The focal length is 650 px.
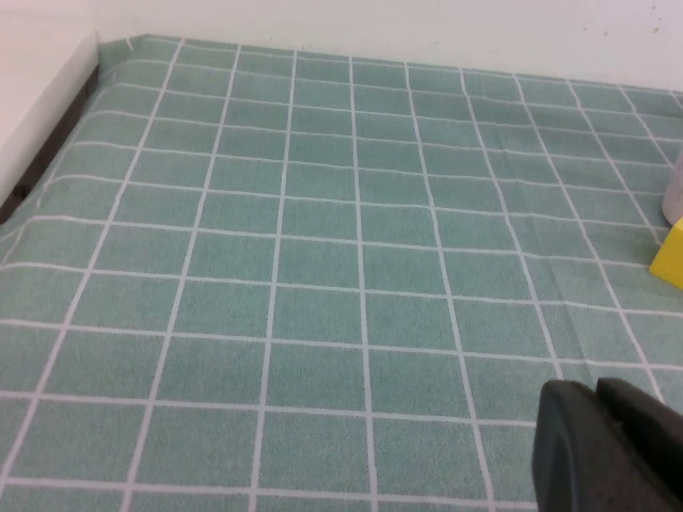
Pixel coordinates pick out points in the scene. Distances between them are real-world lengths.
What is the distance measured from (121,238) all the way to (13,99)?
18.1 cm

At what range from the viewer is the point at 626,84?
2.029 feet

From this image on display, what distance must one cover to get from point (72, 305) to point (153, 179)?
11.7 cm

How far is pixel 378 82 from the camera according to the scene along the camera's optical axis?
22.15 inches

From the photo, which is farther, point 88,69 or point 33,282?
point 88,69

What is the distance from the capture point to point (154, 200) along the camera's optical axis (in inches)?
15.72

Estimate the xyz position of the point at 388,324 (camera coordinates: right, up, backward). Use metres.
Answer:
(0.024, -0.033, -0.340)

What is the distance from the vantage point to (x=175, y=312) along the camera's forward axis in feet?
1.083

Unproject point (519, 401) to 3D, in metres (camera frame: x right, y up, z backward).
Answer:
(0.084, -0.066, -0.312)

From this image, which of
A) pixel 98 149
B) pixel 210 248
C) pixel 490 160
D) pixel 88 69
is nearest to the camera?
pixel 210 248

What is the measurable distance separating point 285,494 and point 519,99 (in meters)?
0.423

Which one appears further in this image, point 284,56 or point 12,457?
point 284,56

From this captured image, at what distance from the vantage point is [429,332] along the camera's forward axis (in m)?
0.340

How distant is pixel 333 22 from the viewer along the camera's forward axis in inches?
22.86

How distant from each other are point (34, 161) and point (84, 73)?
0.120 metres

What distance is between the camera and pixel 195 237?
37.7cm

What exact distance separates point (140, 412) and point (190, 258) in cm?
10.4

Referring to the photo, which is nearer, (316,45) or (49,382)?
(49,382)

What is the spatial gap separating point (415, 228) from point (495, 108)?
197 millimetres

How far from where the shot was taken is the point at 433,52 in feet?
1.965

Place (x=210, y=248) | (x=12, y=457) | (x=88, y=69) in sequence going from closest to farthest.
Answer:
(x=12, y=457)
(x=210, y=248)
(x=88, y=69)

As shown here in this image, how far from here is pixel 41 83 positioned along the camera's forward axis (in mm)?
489

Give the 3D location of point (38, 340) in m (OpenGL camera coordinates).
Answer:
(-0.143, -0.037, -0.307)
